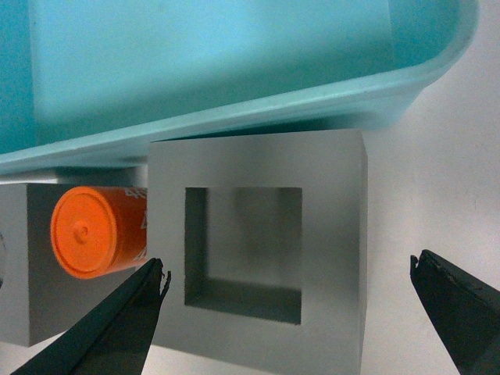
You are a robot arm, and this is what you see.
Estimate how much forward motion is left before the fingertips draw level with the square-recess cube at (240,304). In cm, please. Approx. 1.8 cm.
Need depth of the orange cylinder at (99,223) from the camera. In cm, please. Roughly 15.7 cm from the viewpoint.
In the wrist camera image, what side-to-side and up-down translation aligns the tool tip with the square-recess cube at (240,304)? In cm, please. Correction is 1.3 cm to the left and 4.2 cm down.
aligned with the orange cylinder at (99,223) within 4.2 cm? no
